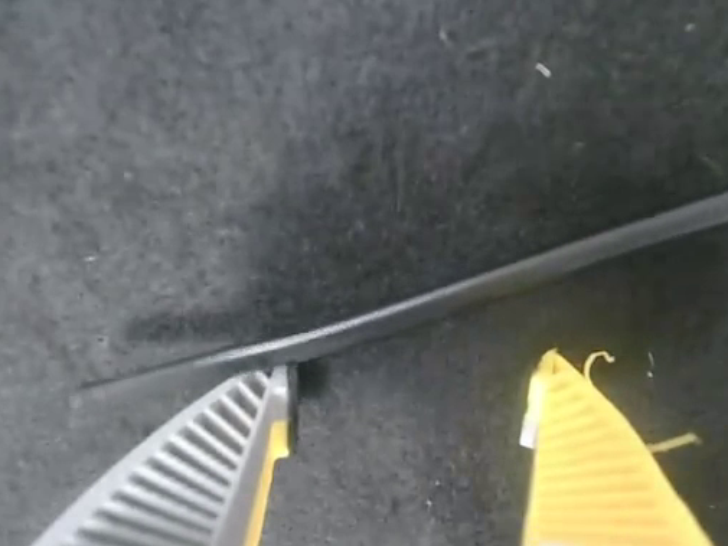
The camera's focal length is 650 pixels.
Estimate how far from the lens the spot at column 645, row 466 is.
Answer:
92 millimeters.
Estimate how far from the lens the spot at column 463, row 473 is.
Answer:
139 millimeters.
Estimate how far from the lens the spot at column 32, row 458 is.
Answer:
153 millimeters.
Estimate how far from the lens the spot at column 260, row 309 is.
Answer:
137 millimeters.
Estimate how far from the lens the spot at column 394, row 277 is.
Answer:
128 millimeters.
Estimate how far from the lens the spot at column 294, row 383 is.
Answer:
122 millimeters.
